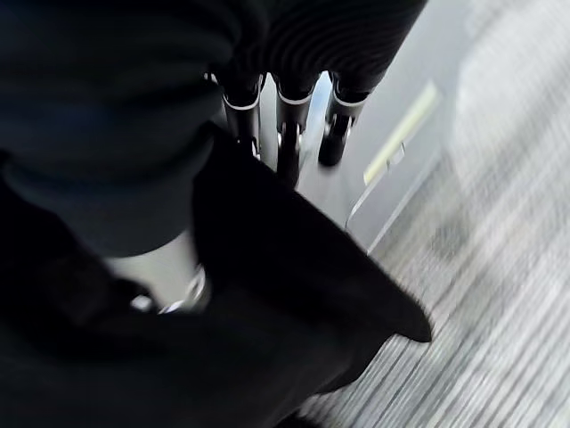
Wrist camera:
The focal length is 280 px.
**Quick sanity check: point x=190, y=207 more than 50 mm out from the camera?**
yes

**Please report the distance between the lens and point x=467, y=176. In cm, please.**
That's 28.5 cm.

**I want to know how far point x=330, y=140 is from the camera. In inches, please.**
Somewhere near 6.4 in.

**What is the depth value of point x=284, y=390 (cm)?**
15.8 cm from the camera.

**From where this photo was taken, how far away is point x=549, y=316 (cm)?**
Roughly 22.0 cm.

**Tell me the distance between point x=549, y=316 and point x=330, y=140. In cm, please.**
Somewhere around 23.1 cm.

